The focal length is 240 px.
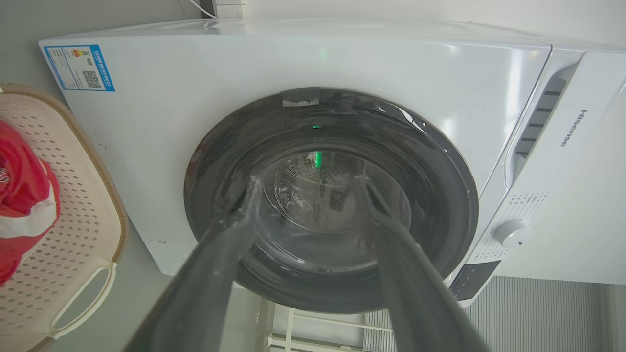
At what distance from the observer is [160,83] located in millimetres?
349

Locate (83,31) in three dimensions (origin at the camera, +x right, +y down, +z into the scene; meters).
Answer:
(-0.442, -0.266, 0.441)

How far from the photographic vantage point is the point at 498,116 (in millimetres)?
301

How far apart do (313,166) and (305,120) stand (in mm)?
132

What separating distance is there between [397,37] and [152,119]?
0.382 m

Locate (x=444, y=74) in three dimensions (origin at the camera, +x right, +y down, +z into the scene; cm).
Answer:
(15.6, -11.0, 27.8)

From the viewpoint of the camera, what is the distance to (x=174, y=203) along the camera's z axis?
1.604 feet

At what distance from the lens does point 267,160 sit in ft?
1.224

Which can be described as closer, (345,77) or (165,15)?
(345,77)

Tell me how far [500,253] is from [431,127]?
0.383m

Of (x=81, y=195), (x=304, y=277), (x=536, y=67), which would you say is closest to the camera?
(x=536, y=67)

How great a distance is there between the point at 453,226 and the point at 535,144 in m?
0.168

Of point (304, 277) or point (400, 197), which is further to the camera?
point (304, 277)

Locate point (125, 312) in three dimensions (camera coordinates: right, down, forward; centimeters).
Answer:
(-45.5, 35.6, 56.7)

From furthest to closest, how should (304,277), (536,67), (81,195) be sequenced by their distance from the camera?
(304,277)
(81,195)
(536,67)

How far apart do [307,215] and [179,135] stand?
28.5cm

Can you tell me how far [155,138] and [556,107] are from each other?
0.600 meters

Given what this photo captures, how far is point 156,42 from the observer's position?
0.318 m

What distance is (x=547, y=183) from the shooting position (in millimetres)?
380

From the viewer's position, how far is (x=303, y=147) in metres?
0.349

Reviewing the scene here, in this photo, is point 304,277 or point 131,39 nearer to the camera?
point 131,39

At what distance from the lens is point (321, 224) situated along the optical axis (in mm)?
518

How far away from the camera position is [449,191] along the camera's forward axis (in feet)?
1.110
